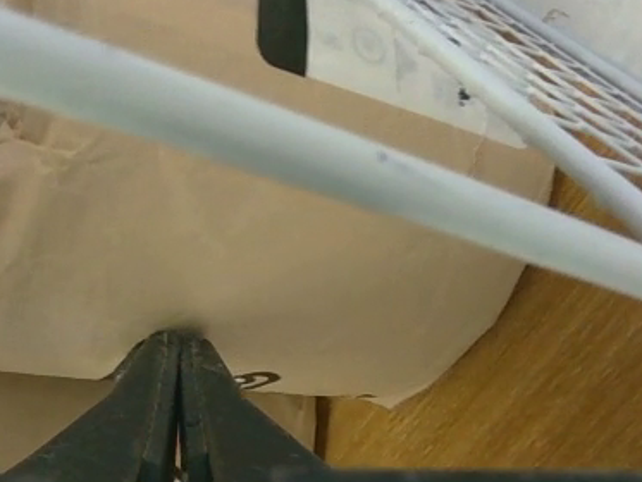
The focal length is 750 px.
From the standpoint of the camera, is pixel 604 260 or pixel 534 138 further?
pixel 534 138

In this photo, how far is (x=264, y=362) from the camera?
0.161 m

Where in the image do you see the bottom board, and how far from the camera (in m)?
(589, 346), 0.164 m

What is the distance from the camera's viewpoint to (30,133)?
12.1 centimetres

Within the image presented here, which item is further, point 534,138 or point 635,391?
point 635,391

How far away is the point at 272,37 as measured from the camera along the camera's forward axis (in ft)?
0.440

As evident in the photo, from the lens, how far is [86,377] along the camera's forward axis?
14.5 centimetres

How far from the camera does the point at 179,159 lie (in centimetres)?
12.6

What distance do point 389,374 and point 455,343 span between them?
0.054ft

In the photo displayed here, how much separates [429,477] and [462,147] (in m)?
0.127

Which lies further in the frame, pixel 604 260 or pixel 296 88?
pixel 296 88

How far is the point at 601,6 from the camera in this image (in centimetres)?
19.1

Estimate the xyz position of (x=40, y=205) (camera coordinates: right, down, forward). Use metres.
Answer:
(-0.047, -0.006, 0.120)

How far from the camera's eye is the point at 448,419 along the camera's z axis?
19.0 cm

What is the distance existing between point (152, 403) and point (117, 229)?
0.122ft

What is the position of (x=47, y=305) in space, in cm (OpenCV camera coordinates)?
(-4.9, 1.2, 12.8)

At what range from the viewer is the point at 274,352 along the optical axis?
15.9 cm
